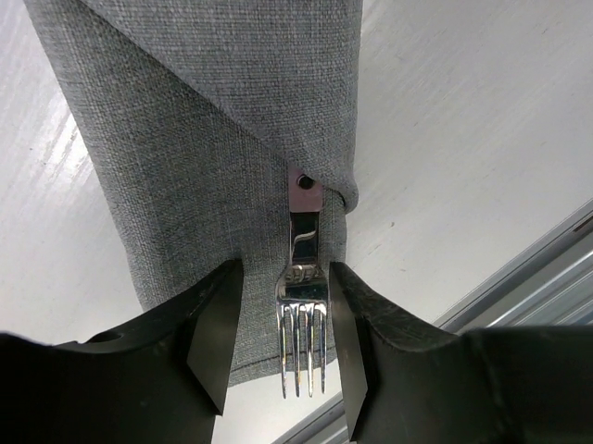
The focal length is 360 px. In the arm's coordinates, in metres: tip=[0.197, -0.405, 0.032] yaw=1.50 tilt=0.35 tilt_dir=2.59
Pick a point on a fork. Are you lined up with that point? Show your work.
Fork: at (301, 287)
Spot straight below the gripper: (284, 266)
Gap right in the image ≈ 0.005 m
Gap up in the image ≈ -0.006 m
Image right, in the arm's axes = (cos(yaw), sin(yaw)) = (cos(1.50), sin(1.50)) = (0.071, 0.997)
Image up, in the arm's axes = (-sin(yaw), cos(yaw)) = (-0.997, 0.071)
Move = gap right × image right + gap up × image up = 0.005 × (0.071, 0.997) + (-0.006) × (-0.997, 0.071) = (0.006, 0.005) m
Target = tip + move = (0.197, -0.405) + (0.006, 0.005) = (0.203, -0.400) m
Distance to move = √(0.006² + 0.005²) = 0.008 m
Lined up (within 0.02 m)? 0.008 < 0.02, so yes
